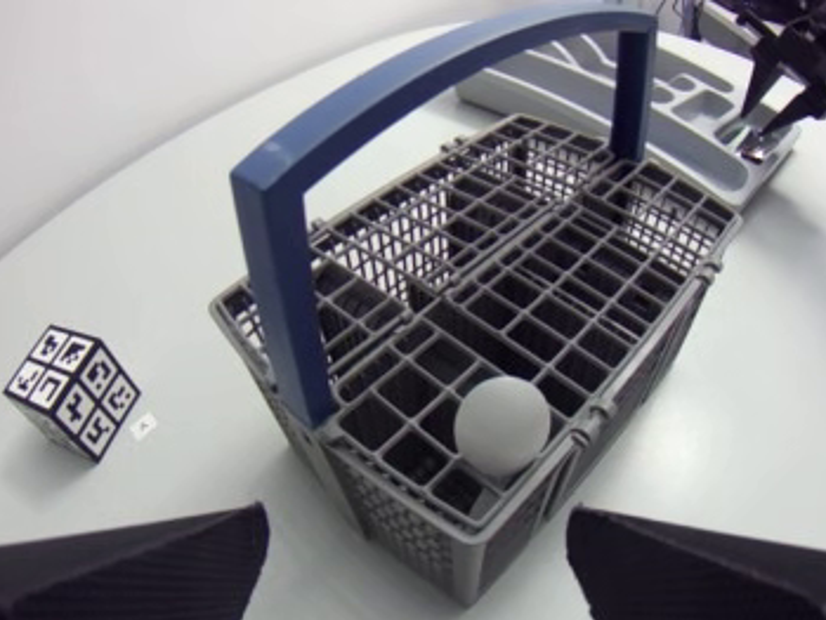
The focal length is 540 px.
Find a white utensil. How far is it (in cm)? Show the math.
Position in the image: (506, 425)
Endpoints: (466, 461), (538, 389)
Apparent size = sqrt((538 - 466)^2 + (461 - 389)^2) = 102 px
Physical size ≈ 2.9 cm
Distance from the camera = focal length * physical size / apparent size = 540 * 2.9 / 102 = 15.4 cm
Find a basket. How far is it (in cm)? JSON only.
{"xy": [463, 260], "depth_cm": 21.5}
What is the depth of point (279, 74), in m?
0.641
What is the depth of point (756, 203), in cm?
42.2
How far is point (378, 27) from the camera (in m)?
0.708
